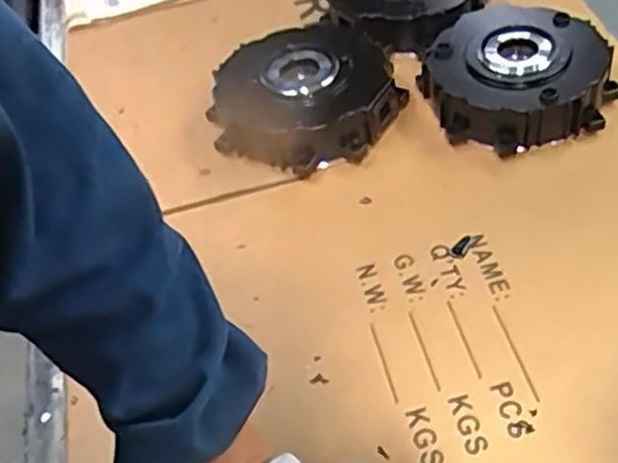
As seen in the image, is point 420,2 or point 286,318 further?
point 420,2

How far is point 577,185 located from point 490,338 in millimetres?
193

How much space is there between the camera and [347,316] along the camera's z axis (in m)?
0.553

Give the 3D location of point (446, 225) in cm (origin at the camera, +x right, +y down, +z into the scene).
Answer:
(12.0, -0.5, 60.2)

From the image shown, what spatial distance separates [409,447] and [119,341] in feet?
0.748

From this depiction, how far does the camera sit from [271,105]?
69.4 centimetres

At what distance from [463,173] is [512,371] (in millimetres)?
224

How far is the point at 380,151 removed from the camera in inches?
27.27

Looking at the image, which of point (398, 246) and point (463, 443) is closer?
point (463, 443)

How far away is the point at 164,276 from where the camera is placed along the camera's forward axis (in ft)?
1.142

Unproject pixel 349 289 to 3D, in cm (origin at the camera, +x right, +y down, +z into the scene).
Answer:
(3.4, 4.9, 57.3)

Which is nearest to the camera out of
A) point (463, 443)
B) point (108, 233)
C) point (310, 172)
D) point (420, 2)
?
point (108, 233)

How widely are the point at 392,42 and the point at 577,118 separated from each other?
22.9 centimetres

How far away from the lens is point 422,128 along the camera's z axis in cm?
68.8

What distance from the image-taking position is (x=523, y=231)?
594 millimetres

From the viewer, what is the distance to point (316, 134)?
0.672 m

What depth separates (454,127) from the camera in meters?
0.662

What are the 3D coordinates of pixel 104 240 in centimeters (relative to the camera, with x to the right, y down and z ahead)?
(-9.1, 0.6, 33.6)

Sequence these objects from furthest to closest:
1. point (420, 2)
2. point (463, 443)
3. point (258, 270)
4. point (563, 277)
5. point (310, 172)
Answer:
point (420, 2) > point (310, 172) > point (258, 270) > point (563, 277) > point (463, 443)

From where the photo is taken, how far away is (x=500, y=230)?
0.594 meters

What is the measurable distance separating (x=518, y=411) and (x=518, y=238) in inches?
7.04

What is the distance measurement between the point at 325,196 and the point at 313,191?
14mm

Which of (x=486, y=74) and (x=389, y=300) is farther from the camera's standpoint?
(x=486, y=74)
